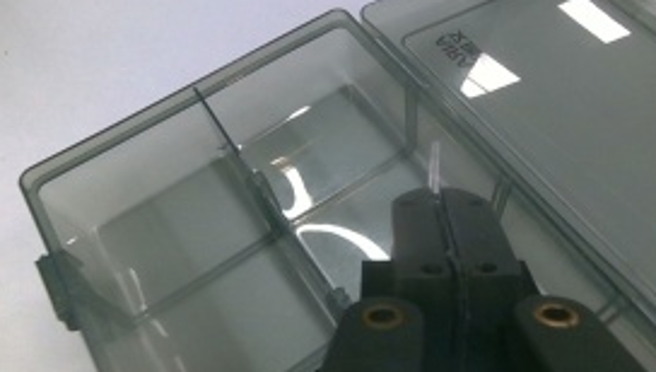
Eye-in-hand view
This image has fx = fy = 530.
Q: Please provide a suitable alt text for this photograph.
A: A dark robotic gripper is positioned over an open, transparent grey plastic box with divided compartments.
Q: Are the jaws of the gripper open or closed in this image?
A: Closed, or very nearly so.
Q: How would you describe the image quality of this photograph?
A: The image is somewhat soft and low in resolution, with bright reflections on the shiny plastic.
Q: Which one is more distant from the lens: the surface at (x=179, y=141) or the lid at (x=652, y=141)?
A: The surface at (x=179, y=141)
